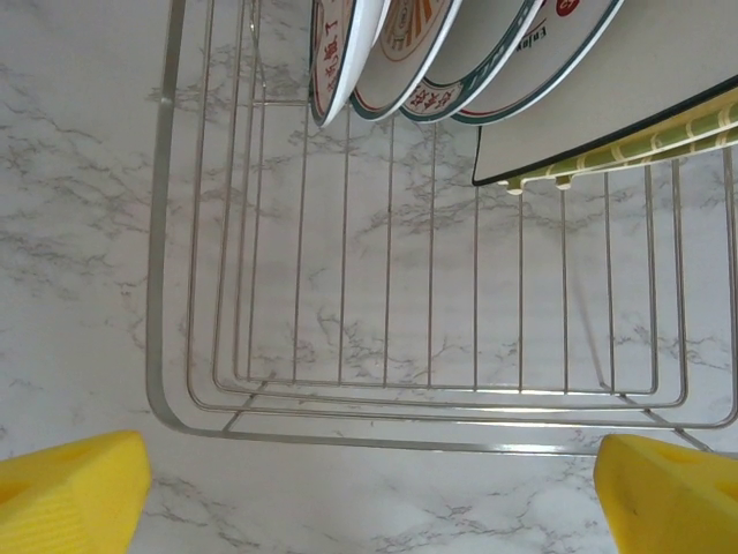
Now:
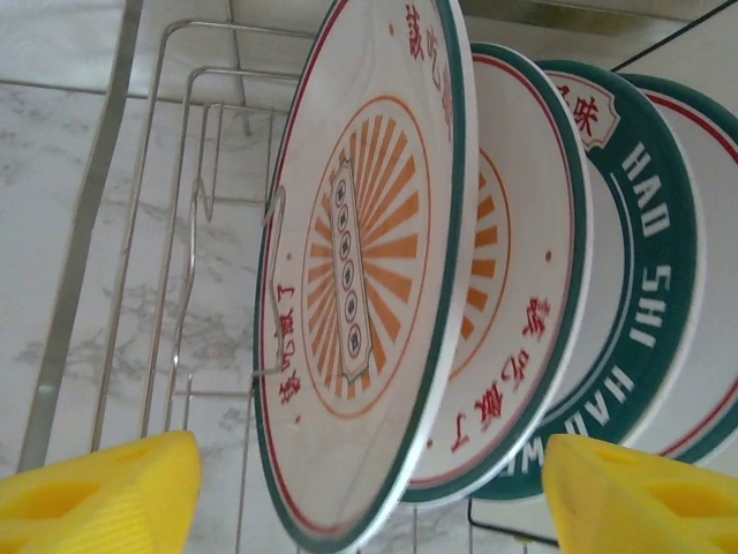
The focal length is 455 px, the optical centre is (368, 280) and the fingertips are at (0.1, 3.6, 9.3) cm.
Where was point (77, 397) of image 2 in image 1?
[188, 123]
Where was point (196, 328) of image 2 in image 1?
[268, 74]
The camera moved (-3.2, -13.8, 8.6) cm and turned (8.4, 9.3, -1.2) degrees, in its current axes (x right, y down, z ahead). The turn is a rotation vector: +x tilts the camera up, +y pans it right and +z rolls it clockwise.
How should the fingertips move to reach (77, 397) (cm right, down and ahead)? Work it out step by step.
Same point in image 1: (188, 123)
Lens distortion: small
Corrected for the turn = (188, 123) rotated by (-8.4, -9.3, 1.2) degrees = (108, 181)
Shift in y = 181 - 397 = -216 px
Pixels from centre = 181 - 280 = -99 px
Depth = (focal length * move down - pixels from centre * move ahead) / shift = (455 * (-13.8) - (-99) * 8.6) / (-216) = (-6279 - (-851.4)) / (-216) = -5427.6 / (-216) = 25.1 cm
Right of the camera ~ -16.2 cm
Down from the camera ~ 6.5 cm
Offset = (right, down, depth) - fingertips = (-16.2, 6.5, 25.1) - (0.1, 3.6, 9.3) = (-16.3, 2.9, 15.8) cm
Would the fingertips close on that exact spot? no
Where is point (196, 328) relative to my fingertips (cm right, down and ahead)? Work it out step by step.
Same point in image 1: (268, 74)
Lens distortion: small
Corrected for the turn = (268, 74) rotated by (-8.4, -9.3, 1.2) degrees = (199, 139)
Shift in y = 139 - 328 = -189 px
Pixels from centre = 139 - 280 = -141 px
Depth = (focal length * move down - pixels from centre * move ahead) / shift = (455 * (-13.8) - (-141) * 8.6) / (-189) = (-6279 - (-1212.6)) / (-189) = -5066.4 / (-189) = 26.8 cm
Right of the camera = (x - centre x) * depth / focal length = (196 - 368) * 26.8 / 455 = -10.1 cm
Down from the camera = (y - centre y) * depth / focal length = (328 - 280) * 26.8 / 455 = 2.8 cm
Offset = (right, down, depth) - fingertips = (-10.1, 2.8, 26.8) - (0.1, 3.6, 9.3) = (-10.2, -0.8, 17.5) cm
Would the fingertips close on that exact spot? no
